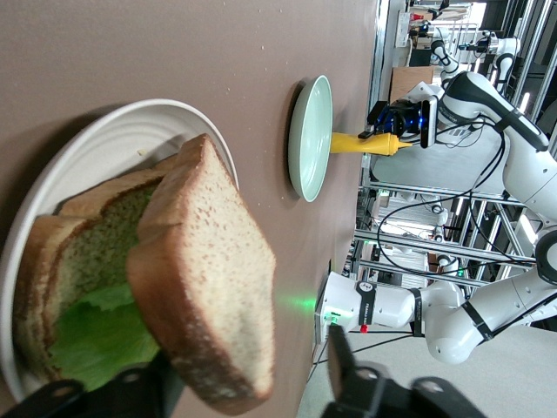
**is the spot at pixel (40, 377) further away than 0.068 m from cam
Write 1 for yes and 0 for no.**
1

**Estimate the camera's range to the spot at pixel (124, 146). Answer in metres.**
approx. 0.19 m

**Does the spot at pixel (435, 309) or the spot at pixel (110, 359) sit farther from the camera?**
the spot at pixel (435, 309)

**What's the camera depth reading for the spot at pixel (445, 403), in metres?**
approx. 0.10 m

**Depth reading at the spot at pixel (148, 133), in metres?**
approx. 0.21 m

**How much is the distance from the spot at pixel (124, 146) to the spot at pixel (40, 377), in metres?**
approx. 0.12 m

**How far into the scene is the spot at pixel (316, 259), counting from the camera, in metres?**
approx. 0.84 m

